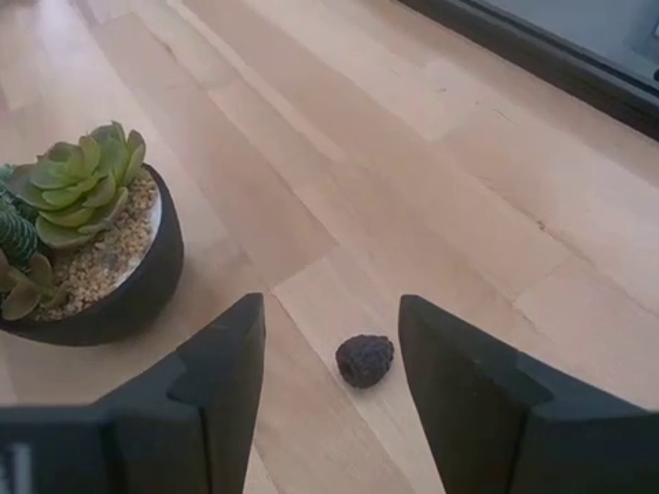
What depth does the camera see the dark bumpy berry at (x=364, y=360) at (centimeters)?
20.3 cm.

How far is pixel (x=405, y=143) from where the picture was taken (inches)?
11.8 in.

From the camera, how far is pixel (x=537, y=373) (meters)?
0.069 m.

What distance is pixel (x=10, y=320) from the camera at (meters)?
0.164 m.

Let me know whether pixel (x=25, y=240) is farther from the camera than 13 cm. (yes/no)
Yes.

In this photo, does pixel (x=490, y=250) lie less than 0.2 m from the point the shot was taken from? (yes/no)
No.

